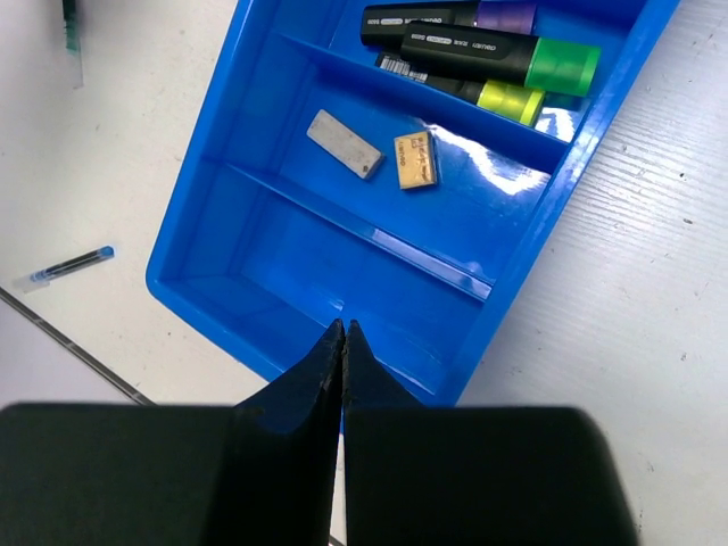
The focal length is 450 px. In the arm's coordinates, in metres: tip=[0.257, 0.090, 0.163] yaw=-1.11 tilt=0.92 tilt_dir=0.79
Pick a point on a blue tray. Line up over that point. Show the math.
Blue tray: pixel (199, 205)
Going straight down, the gripper lands at: (443, 299)
Error right in the image ~ -0.137 m
Error up in the image ~ 0.057 m
Image right, in the arm's axes = (cos(yaw), sin(yaw)) = (cos(-1.11), sin(-1.11)) = (0.445, -0.896)
Image up, in the arm's axes = (-sin(yaw), cos(yaw)) = (0.896, 0.445)
Move = error right * image right + error up * image up = -0.137 * (0.445, -0.896) + 0.057 * (0.896, 0.445) = (-0.010, 0.148) m
Target = tip + move = (0.257, 0.090) + (-0.010, 0.148) = (0.247, 0.238) m
Length of the move = sqrt((-0.010)**2 + 0.148**2) = 0.148 m
Lined up to begin with (within 0.02 m)? 0.148 >= 0.02, so no
